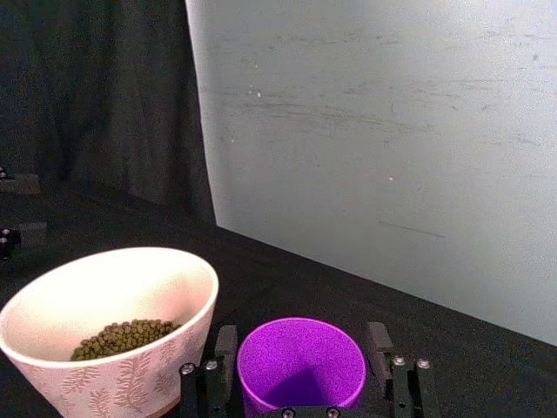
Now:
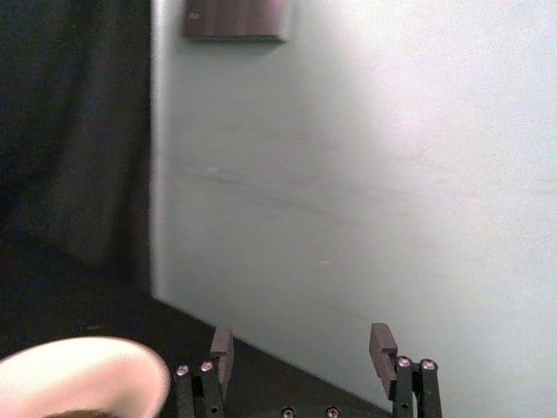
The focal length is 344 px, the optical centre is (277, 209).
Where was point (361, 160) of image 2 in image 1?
[429, 50]
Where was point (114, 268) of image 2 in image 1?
[176, 210]
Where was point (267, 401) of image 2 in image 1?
[339, 313]
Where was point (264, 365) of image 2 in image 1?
[332, 279]
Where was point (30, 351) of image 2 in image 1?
[80, 262]
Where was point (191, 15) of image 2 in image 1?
out of view
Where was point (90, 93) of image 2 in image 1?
[124, 30]
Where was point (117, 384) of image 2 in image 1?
[173, 296]
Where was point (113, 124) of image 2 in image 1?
[152, 62]
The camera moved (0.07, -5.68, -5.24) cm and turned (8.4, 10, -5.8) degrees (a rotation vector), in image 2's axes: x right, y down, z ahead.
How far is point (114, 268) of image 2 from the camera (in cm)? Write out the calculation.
Match in image 1: (176, 210)
Lens distortion: small
With the camera's turn undone = (176, 210) rotated by (-8.4, -10, 5.8) degrees = (103, 248)
Shift in y = 248 − 268 = -20 px
Pixels from centre = 248 − 209 = 39 px
Depth = (focal length × move down − pixels from centre × move ahead) / shift = (344 × (-5.68) − 39 × (-5.24)) / (-20) = (-1953.92 − (-204.36)) / (-20) = -1749.56 / (-20) = 87.5 cm
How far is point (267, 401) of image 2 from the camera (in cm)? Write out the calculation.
Match in image 1: (339, 313)
Lens distortion: small
With the camera's turn undone = (339, 313) rotated by (-8.4, -10, 5.8) degrees = (266, 372)
Shift in y = 372 − 401 = -29 px
Pixels from centre = 372 − 209 = 163 px
Depth = (focal length × move down − pixels from centre × move ahead) / shift = (344 × (-5.68) − 163 × (-5.24)) / (-29) = (-1953.92 − (-854.12)) / (-29) = -1099.8 / (-29) = 37.9 cm
